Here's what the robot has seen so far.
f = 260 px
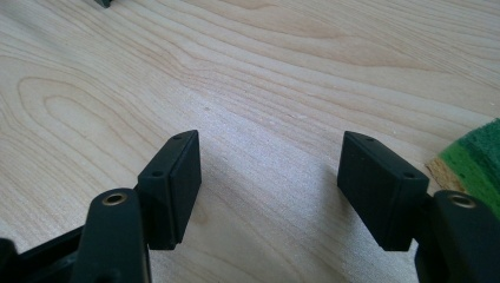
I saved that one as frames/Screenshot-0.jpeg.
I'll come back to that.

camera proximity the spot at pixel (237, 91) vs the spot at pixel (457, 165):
spot at pixel (457, 165)
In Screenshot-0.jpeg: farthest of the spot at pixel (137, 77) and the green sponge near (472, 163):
spot at pixel (137, 77)
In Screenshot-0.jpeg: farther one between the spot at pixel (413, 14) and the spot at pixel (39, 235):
spot at pixel (413, 14)
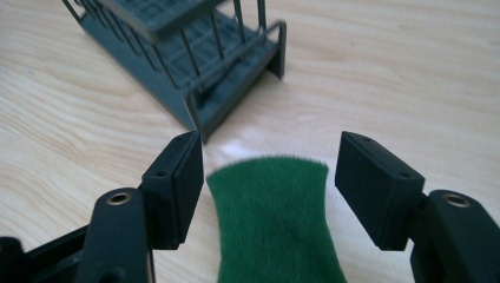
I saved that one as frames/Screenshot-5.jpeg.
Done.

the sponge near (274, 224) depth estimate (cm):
13.9
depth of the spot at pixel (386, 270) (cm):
14.7
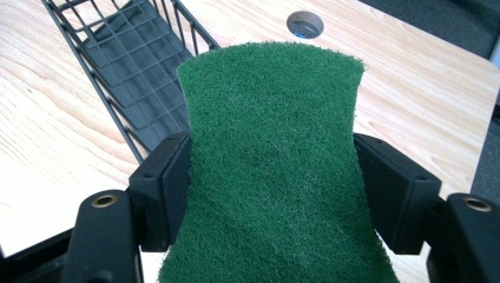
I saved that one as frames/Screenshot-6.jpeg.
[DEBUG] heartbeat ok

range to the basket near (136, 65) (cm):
24.7
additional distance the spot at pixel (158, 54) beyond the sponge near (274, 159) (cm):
17.6
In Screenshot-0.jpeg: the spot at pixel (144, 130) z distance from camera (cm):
11.8
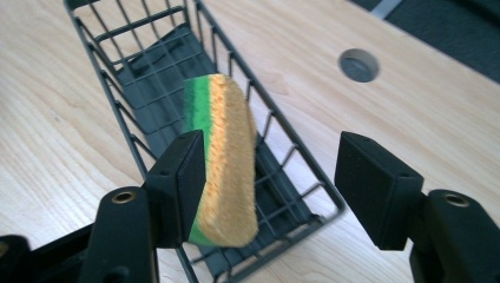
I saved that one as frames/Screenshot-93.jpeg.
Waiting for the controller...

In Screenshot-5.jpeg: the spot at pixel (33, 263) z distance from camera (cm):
6.1
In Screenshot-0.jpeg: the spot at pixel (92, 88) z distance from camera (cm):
13.0
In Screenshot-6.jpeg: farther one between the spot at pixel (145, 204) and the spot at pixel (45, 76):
spot at pixel (45, 76)
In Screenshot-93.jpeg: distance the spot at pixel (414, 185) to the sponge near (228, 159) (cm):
8.7
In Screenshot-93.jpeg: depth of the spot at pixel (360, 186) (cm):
8.6
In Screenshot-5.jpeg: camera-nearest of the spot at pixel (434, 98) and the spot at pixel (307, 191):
spot at pixel (307, 191)
